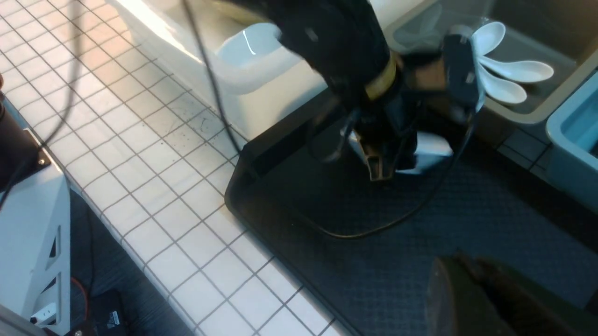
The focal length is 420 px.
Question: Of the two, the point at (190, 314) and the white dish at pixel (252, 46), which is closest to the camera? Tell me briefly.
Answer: Should be the point at (190, 314).

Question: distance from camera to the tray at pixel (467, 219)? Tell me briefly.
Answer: Close to 49.7cm.

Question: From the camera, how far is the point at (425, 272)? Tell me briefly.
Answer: Roughly 46.5cm.

